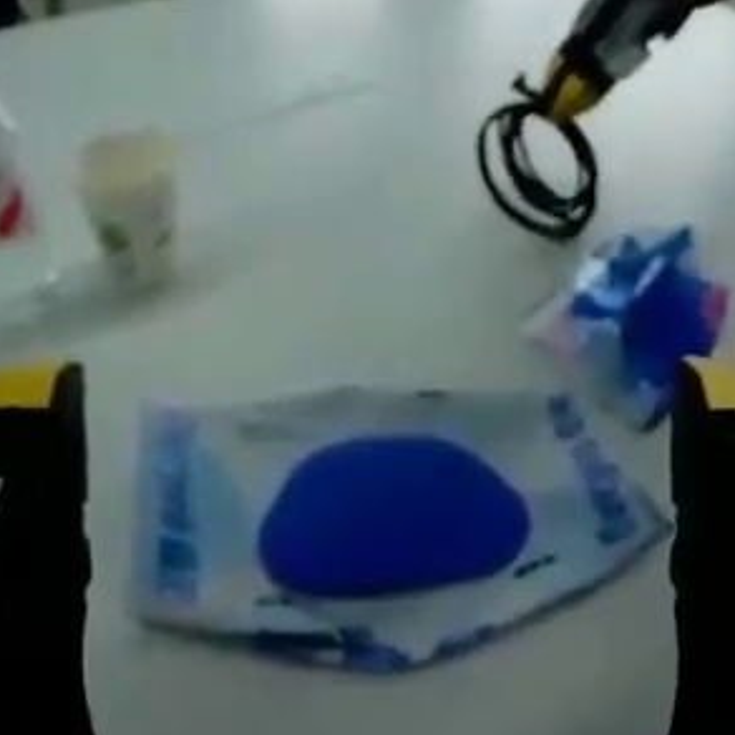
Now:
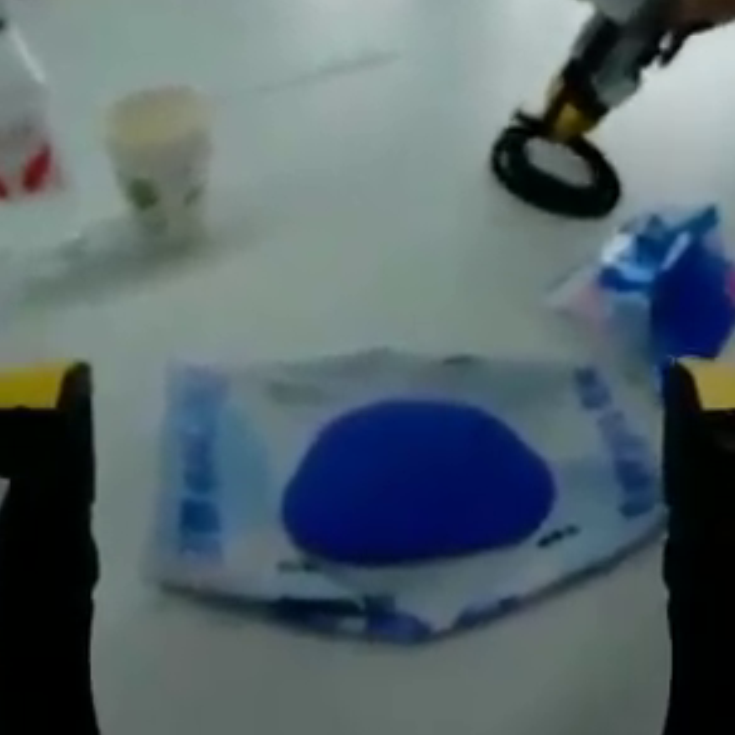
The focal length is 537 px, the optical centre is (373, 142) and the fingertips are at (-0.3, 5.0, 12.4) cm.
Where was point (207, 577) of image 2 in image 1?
[186, 615]
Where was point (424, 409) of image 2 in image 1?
[395, 444]
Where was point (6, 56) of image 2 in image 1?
out of view
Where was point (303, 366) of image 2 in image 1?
[273, 404]
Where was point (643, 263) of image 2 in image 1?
[616, 288]
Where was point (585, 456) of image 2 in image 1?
[559, 486]
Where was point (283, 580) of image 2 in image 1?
[260, 614]
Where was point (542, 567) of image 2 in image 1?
[519, 596]
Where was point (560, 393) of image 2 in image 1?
[533, 424]
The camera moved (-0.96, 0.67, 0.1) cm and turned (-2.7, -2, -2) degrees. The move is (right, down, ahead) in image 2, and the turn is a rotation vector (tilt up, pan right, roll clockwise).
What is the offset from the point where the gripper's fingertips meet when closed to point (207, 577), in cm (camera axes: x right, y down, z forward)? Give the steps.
In image 1: (186, 615)
Lens distortion: too large to triangulate
Depth ≈ 13.5 cm
Right of the camera ≈ -5.8 cm
Down from the camera ≈ 15.3 cm
From the fingertips = (right, down, depth) − fingertips = (-5.8, 15.3, 13.5) − (-0.3, 5.0, 12.4) = (-5.5, 10.3, 1.1) cm
Would closing now pinch that exact spot? no
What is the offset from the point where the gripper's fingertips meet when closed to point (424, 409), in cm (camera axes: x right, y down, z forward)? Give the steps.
In image 1: (395, 444)
Lens distortion: too large to triangulate
Depth ≈ 21.8 cm
Right of the camera ≈ 2.2 cm
Down from the camera ≈ 11.9 cm
From the fingertips = (right, down, depth) − fingertips = (2.2, 11.9, 21.8) − (-0.3, 5.0, 12.4) = (2.5, 6.9, 9.4) cm
Would closing now pinch that exact spot? no
